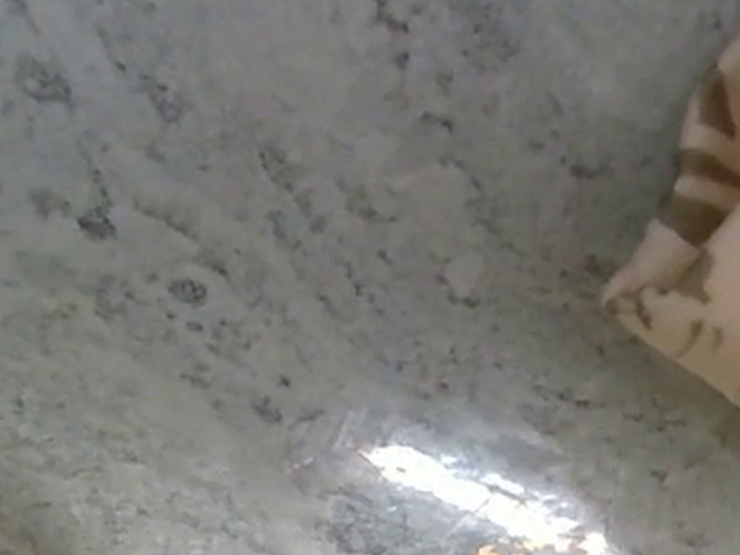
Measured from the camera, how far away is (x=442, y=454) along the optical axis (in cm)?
7.9

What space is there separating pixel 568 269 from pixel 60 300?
0.127 feet

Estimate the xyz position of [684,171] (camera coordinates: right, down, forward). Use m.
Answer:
(0.022, -0.007, 0.066)

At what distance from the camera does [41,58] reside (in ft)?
0.209

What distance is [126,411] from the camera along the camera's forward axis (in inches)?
2.97

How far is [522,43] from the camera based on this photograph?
2.55 inches

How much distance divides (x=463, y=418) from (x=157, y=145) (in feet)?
0.107

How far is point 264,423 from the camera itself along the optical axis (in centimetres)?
7.6

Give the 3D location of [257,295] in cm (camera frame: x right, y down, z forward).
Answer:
(-0.8, 0.1, 7.2)

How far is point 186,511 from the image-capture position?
3.14 inches

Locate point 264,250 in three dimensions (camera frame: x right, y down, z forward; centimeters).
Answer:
(-0.8, -0.2, 7.0)

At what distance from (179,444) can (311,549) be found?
16 millimetres

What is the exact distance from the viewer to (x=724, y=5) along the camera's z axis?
0.064 meters

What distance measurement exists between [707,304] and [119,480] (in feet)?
0.161

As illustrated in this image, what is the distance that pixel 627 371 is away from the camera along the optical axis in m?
0.076

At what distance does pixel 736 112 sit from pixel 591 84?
10mm

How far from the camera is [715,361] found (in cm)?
6.2

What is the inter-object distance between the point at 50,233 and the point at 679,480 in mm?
57
